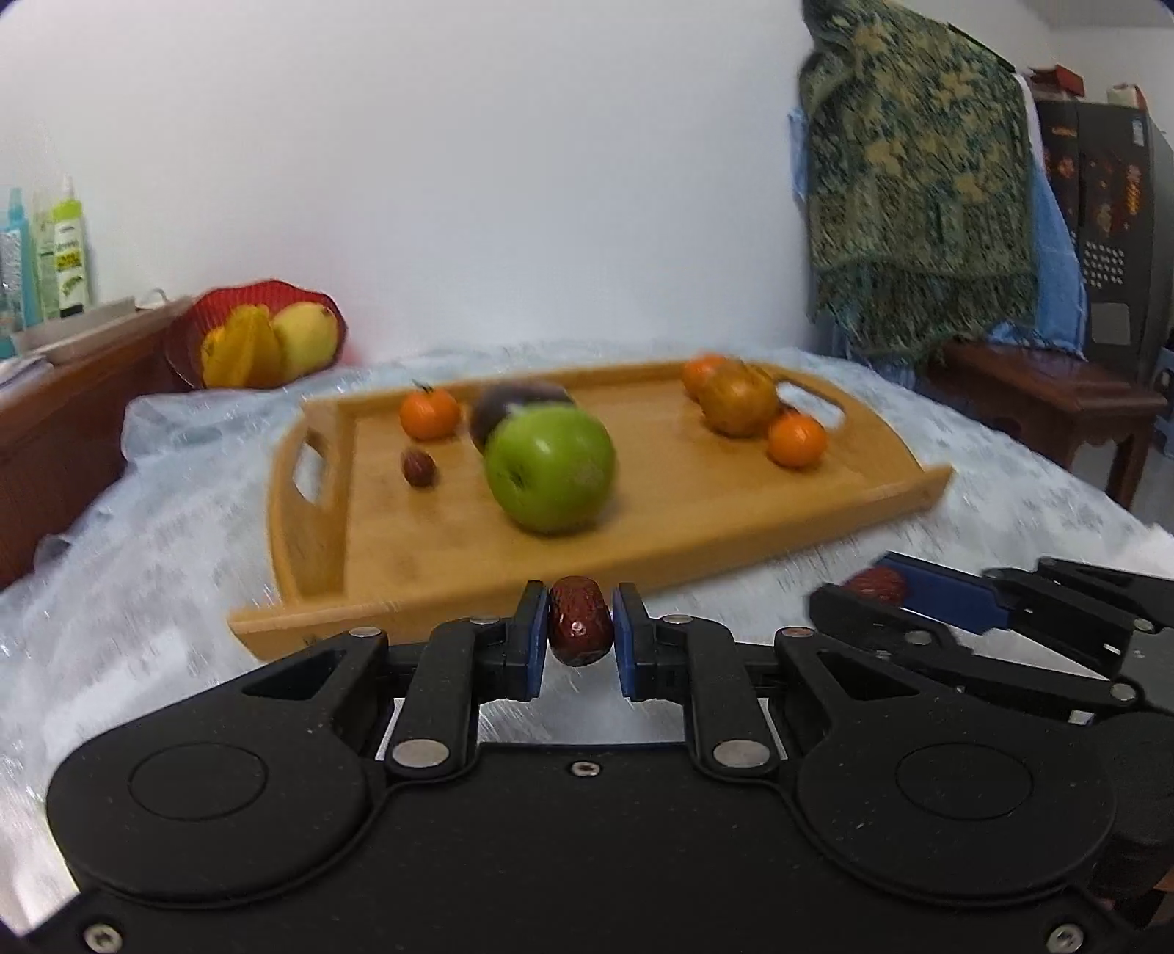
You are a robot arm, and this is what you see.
1. To blur out the part of the red bowl @ x=210, y=312 for privacy, which half of the image can stay sharp, left or right?
right
2. Which side of centre, right or left, is the only one the part of the red bowl @ x=210, y=312 is absent from?
right
